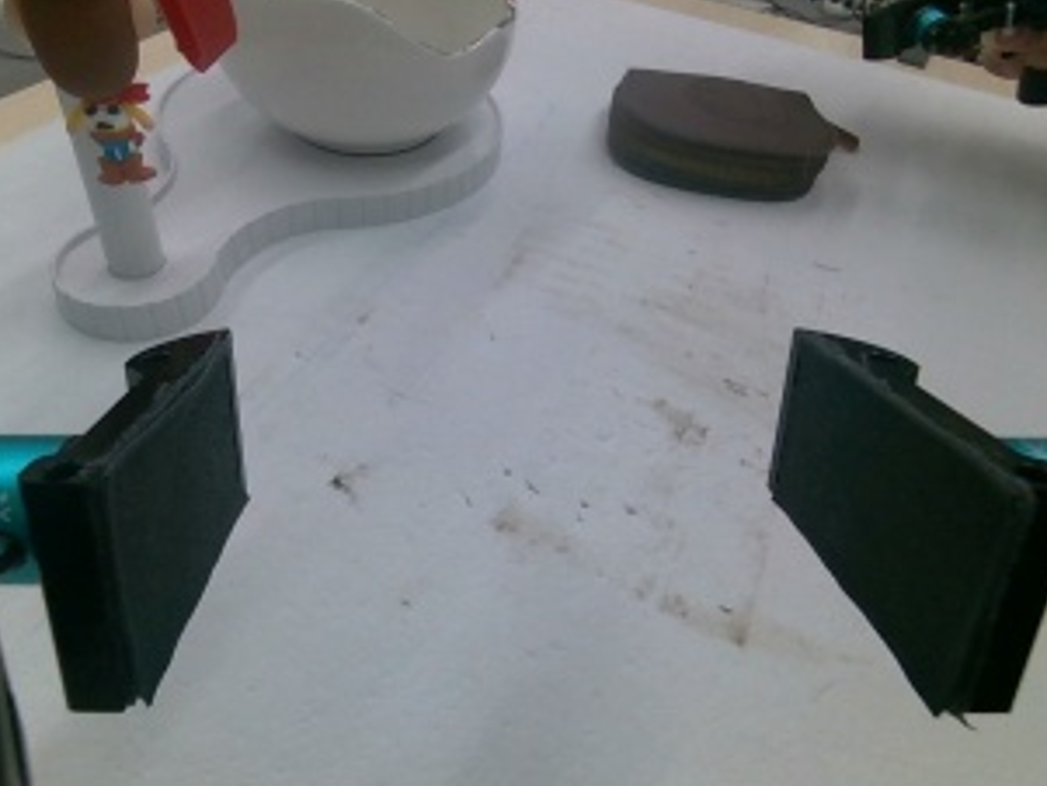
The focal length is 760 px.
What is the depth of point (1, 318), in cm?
26.7
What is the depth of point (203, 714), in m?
0.175
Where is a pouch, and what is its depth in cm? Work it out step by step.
Location: (728, 130)
Opposite edges: (611, 118), (828, 154)
Apparent span = √((828 − 611)² + (154 − 118)²) = 220 px
Physical span ≈ 10.3 cm
Distance = focal length × physical span / apparent span = 760 × 10.3 / 220 = 35.6 cm
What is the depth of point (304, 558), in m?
0.207
